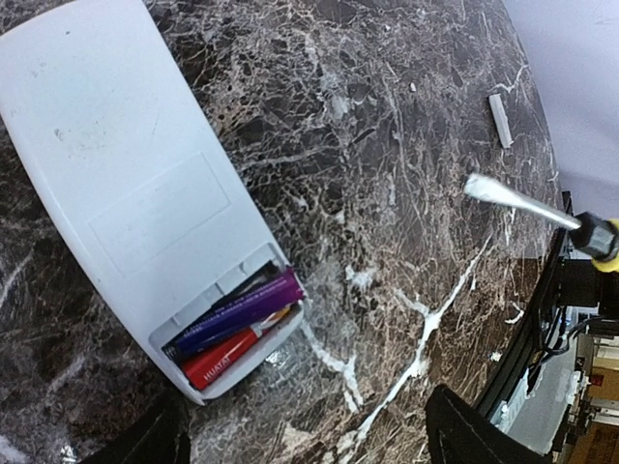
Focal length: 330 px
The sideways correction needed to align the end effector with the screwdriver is 8.9 centimetres to the right.
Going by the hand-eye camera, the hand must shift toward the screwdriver up.
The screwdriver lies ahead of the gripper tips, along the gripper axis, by 0.8 centimetres.
